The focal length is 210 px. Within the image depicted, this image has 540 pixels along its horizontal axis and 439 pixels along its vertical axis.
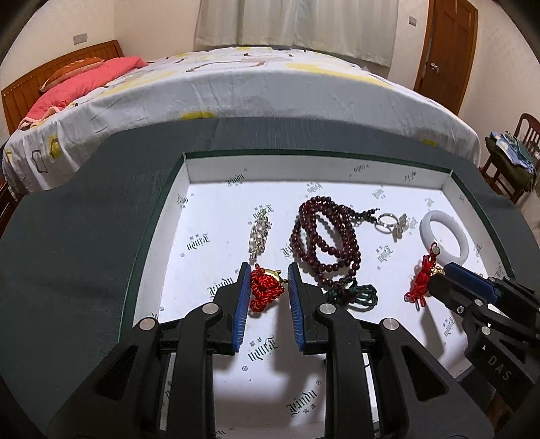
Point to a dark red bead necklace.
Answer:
(323, 236)

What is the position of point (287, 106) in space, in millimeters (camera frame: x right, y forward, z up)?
(35, 373, 222)

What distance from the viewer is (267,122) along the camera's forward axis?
0.348 metres

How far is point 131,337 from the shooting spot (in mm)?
52

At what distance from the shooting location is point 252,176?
196mm

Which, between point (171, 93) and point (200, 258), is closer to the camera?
point (200, 258)

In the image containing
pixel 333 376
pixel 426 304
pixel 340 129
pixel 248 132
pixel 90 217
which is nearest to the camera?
pixel 333 376

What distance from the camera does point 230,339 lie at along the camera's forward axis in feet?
0.205

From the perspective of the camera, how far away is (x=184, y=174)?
0.179 meters

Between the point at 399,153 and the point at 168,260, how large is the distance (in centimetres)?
37.8

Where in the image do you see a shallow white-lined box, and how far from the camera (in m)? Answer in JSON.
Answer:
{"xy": [202, 176], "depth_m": 0.191}

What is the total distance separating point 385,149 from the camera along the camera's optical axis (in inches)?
12.16

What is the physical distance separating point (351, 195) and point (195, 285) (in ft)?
0.520

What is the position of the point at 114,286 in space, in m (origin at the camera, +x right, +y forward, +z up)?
(-0.120, 0.120, -0.053)

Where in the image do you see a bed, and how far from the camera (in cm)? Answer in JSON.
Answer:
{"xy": [253, 84], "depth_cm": 35.1}

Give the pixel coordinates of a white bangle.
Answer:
(445, 236)

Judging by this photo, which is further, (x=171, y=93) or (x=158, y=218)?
(x=171, y=93)

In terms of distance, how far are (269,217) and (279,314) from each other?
3.11 inches

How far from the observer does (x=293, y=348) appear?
105mm

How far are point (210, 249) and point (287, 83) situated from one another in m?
0.361

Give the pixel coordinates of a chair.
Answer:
[511,170]

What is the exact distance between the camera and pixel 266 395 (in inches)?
3.34

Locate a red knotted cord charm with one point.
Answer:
[265, 287]
